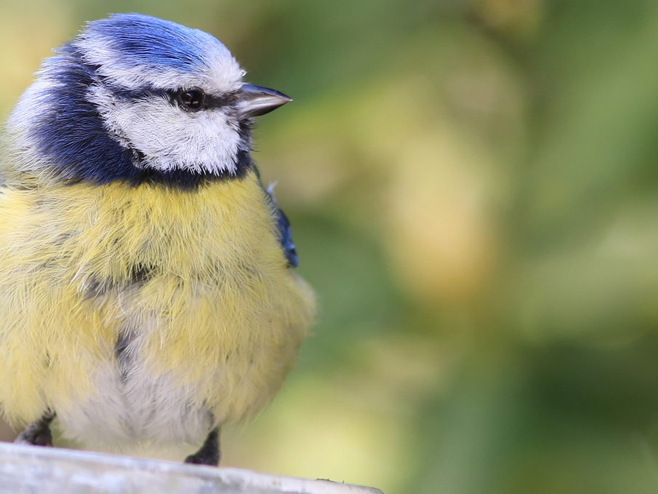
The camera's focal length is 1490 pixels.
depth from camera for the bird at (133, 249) Roughly 7.4 inches.
